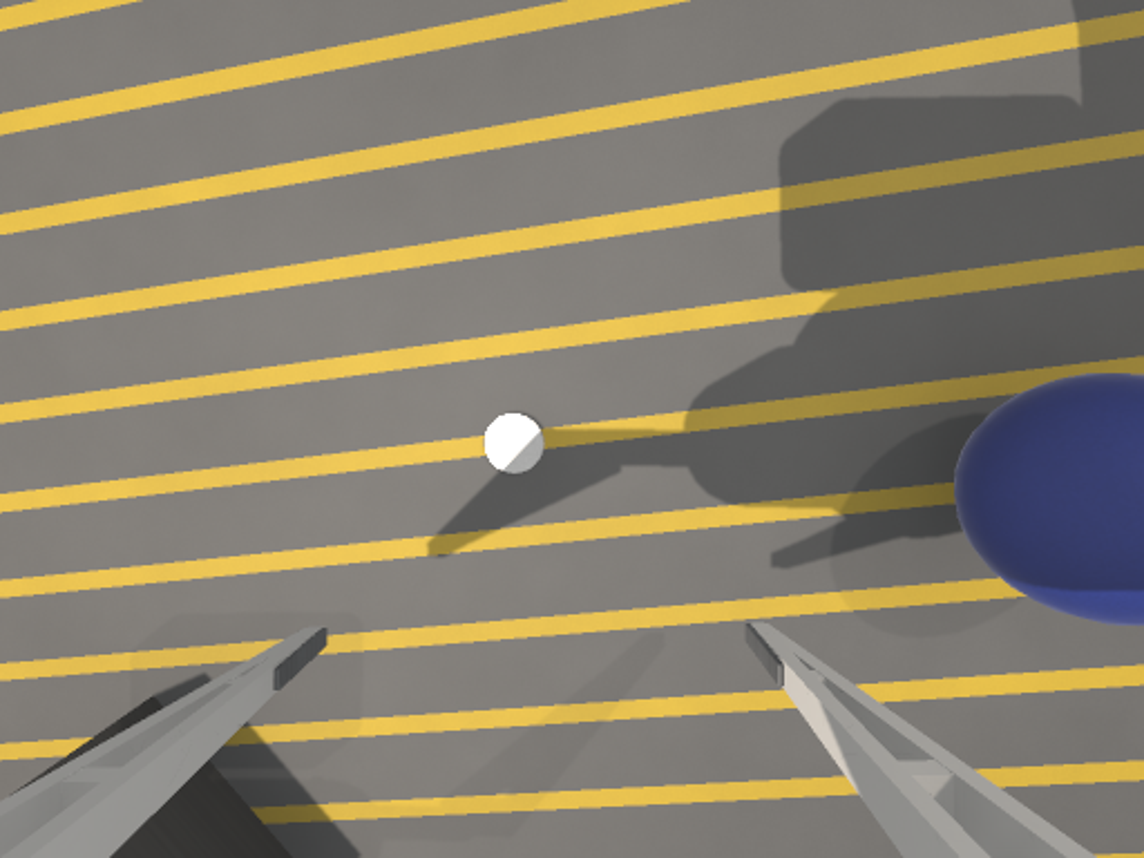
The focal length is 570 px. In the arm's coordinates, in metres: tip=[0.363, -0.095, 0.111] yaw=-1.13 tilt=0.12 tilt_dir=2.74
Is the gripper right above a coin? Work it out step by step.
Coin: at (515, 443)
Going straight down, the gripper lands at: (555, 573)
Error right in the picture ~ -0.012 m
Error up in the picture ~ 0.041 m
Picture right, in the arm's axes = (cos(yaw), sin(yaw)) = (cos(-1.13), sin(-1.13)) = (0.427, -0.904)
Picture up, in the arm's axes = (-sin(yaw), cos(yaw)) = (0.904, 0.427)
Move = error right * picture right + error up * picture up = -0.012 * (0.427, -0.904) + 0.041 * (0.904, 0.427) = (0.032, 0.028) m
Goal = tip + move = (0.363, -0.095) + (0.032, 0.028) = (0.395, -0.067) m
Distance to move = sqrt(0.032**2 + 0.028**2) = 0.043 m
Lined up (within 0.02 m)? 0.043 >= 0.02, so no
